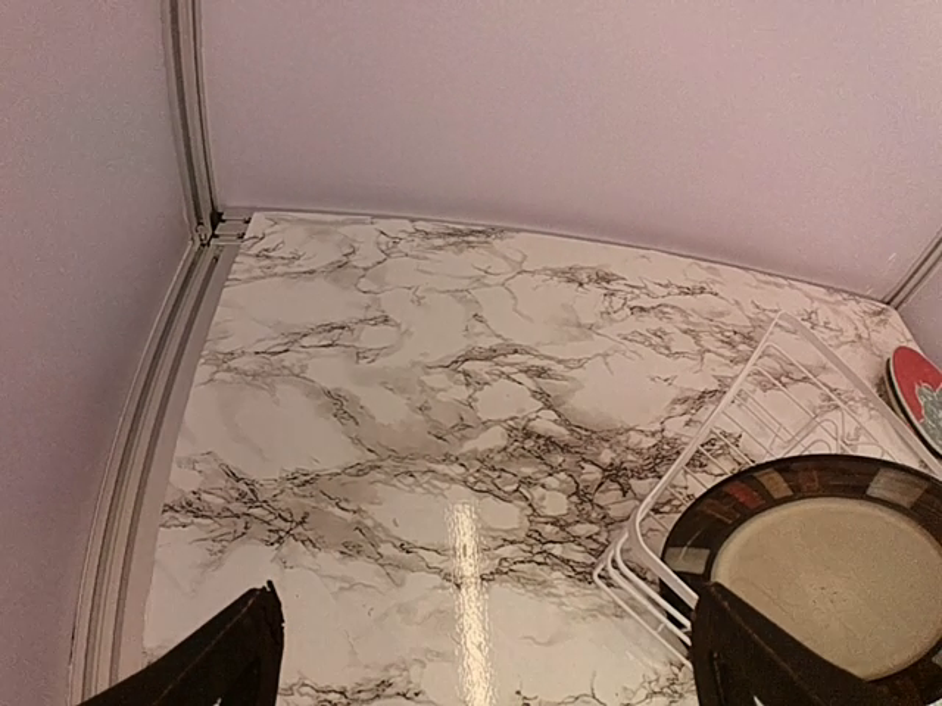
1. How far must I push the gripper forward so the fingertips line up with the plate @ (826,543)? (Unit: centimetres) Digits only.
8.9
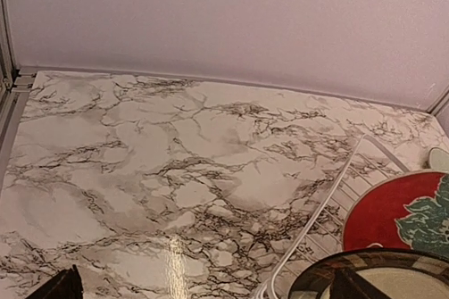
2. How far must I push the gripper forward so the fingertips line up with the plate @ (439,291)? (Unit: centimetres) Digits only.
4.1
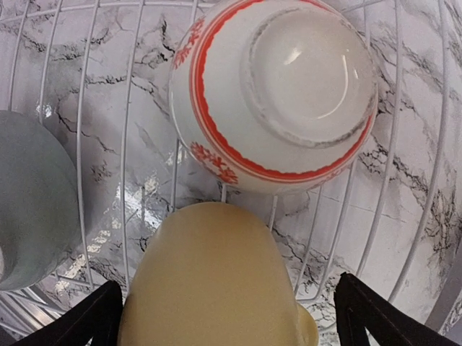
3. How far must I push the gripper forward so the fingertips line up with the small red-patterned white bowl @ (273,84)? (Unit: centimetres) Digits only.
1.6
